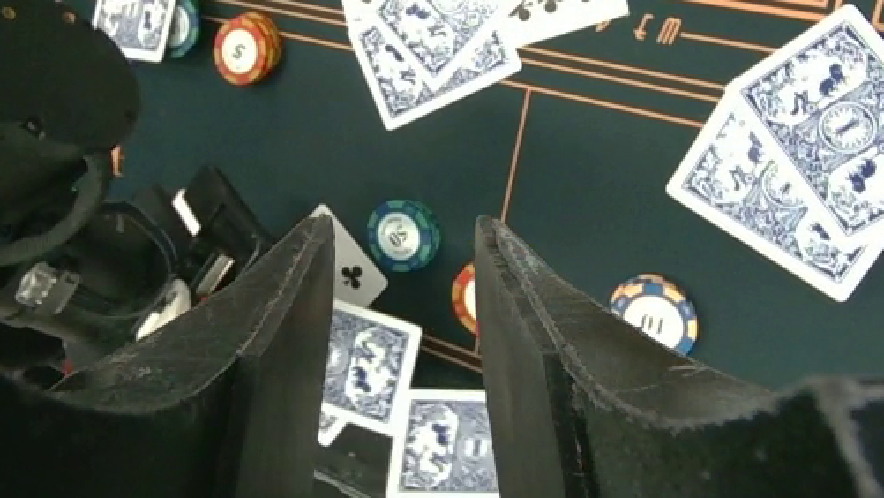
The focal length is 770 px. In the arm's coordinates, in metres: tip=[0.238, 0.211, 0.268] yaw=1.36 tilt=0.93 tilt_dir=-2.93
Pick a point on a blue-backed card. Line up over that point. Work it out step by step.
Blue-backed card: at (861, 135)
Spot straight below the gripper: (650, 200)
Error right in the image ≈ 0.088 m
Error up in the image ≈ 0.031 m
Image right, in the arm's axes = (cos(yaw), sin(yaw)) = (cos(1.36), sin(1.36)) = (0.209, 0.978)
Image up, in the arm's axes = (-sin(yaw), cos(yaw)) = (-0.978, 0.209)
Move = error right * image right + error up * image up = 0.088 * (0.209, 0.978) + 0.031 * (-0.978, 0.209) = (-0.012, 0.093) m
Goal = tip + move = (0.238, 0.211) + (-0.012, 0.093) = (0.226, 0.304) m
Distance to move = sqrt((-0.012)^2 + 0.093^2) = 0.094 m
Lined up before moving (within 0.02 m)? 0.094 >= 0.02, so no
